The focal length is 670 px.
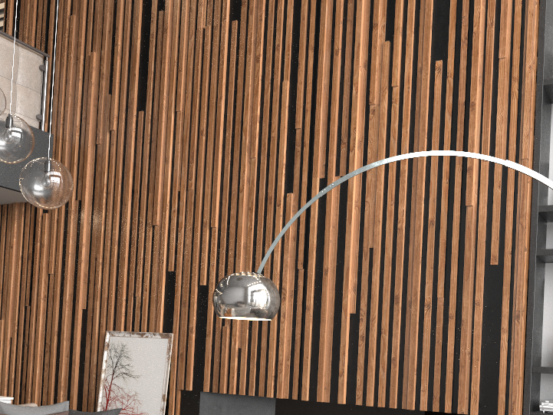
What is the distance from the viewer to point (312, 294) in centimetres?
480

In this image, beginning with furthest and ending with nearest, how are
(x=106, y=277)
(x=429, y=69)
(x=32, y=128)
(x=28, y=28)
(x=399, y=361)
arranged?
(x=28, y=28)
(x=32, y=128)
(x=106, y=277)
(x=429, y=69)
(x=399, y=361)

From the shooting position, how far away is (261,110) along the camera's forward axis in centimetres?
539

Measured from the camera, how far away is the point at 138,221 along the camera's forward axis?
19.2 ft

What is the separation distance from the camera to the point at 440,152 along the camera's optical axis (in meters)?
3.22

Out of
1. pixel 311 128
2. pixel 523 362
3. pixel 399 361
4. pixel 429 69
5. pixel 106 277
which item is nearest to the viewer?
pixel 523 362

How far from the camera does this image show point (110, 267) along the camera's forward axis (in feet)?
19.3

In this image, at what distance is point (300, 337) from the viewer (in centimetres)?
478

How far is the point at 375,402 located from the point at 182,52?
10.8 feet

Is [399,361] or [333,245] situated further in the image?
[333,245]

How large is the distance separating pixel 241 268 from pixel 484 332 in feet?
6.33

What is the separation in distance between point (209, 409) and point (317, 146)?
2186 millimetres

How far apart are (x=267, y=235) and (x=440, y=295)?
1.44 m

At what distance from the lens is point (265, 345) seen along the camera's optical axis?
493 cm

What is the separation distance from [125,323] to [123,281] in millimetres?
351

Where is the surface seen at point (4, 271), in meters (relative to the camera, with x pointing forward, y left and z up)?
(6.61, 2.60, -0.62)

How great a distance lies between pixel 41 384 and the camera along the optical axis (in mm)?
6092

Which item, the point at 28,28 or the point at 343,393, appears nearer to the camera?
the point at 343,393

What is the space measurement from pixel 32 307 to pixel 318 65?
11.2ft

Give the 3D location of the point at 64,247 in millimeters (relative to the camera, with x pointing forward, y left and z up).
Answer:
(6262, 1926, -373)

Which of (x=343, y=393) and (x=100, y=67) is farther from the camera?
(x=100, y=67)

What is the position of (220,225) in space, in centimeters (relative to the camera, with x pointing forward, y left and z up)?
(538, 44, -15)

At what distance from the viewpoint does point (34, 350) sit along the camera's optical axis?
6223 mm
